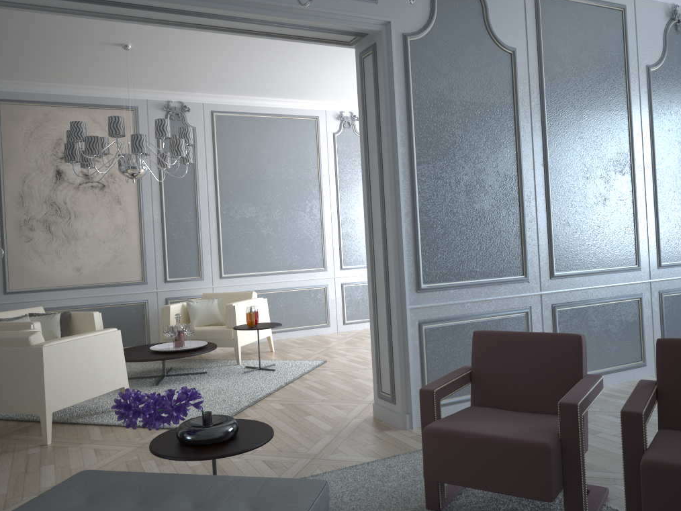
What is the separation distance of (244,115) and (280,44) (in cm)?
177

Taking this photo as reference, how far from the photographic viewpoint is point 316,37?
3.29m

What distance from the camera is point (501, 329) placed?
3.57 metres

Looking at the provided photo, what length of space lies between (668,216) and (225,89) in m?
4.34

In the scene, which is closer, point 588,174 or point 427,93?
point 427,93

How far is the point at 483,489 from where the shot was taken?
6.53 feet

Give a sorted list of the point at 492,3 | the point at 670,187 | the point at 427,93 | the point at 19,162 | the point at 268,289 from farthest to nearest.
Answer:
1. the point at 268,289
2. the point at 19,162
3. the point at 670,187
4. the point at 492,3
5. the point at 427,93

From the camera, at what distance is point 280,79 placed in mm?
6000

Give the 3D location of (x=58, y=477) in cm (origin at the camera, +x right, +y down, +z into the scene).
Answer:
(-133, 105, 283)

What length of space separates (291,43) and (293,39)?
1768 millimetres

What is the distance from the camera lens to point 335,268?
281 inches

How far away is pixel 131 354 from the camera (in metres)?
4.82

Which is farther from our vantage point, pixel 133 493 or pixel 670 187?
pixel 670 187

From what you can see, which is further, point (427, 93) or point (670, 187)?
point (670, 187)

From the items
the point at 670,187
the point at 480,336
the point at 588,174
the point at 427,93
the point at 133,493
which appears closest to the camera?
the point at 133,493

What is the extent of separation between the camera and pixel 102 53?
16.3 feet

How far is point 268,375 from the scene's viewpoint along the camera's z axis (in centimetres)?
483

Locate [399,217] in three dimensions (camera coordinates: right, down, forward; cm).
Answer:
(33, -21, 327)

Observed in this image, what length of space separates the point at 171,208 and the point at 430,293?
3.79 m

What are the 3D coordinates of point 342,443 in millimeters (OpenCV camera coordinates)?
(9, 971, 3095)

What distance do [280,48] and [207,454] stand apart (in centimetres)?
401

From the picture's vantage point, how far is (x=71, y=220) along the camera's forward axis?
586 centimetres

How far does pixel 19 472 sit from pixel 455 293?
2430mm
